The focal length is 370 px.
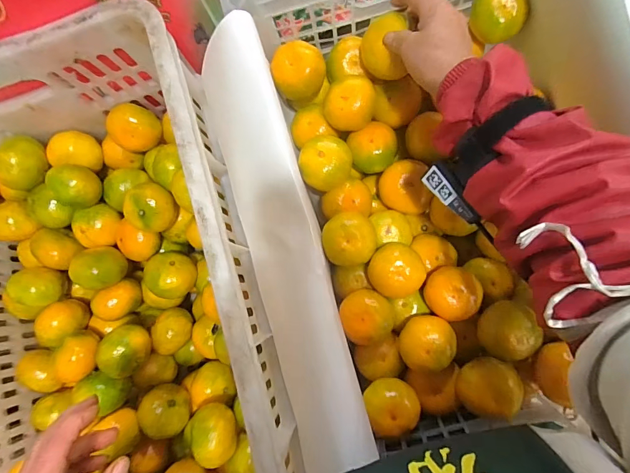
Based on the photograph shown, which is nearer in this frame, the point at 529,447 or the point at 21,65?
the point at 529,447

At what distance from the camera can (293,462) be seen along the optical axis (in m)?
0.395

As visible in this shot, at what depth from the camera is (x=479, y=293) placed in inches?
15.95

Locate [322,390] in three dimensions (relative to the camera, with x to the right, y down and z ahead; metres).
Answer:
(0.007, 0.138, 0.334)

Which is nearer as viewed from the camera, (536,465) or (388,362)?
(536,465)

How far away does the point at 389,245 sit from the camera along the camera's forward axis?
1.406 feet

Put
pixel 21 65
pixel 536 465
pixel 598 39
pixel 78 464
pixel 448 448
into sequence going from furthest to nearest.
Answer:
pixel 21 65 → pixel 598 39 → pixel 78 464 → pixel 448 448 → pixel 536 465

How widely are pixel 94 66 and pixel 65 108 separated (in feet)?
0.310

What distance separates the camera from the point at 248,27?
358mm

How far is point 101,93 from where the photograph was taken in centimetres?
46.8

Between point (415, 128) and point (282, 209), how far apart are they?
214mm

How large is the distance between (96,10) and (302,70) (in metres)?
0.211

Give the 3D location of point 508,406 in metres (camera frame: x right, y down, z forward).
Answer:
(0.197, 0.174, 0.382)

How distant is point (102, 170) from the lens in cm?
53.6

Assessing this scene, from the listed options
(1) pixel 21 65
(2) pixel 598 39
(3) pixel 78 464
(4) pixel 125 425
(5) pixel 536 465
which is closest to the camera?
(5) pixel 536 465

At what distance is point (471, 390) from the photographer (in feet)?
1.292

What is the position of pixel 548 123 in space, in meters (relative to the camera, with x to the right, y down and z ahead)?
(0.167, -0.081, 0.268)

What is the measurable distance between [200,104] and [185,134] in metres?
0.139

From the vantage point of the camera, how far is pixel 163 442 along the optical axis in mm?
529

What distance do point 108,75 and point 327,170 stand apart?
0.276 m

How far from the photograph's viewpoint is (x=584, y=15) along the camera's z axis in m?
0.350

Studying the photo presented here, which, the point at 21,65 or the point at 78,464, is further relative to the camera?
the point at 21,65

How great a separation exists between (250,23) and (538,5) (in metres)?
0.320
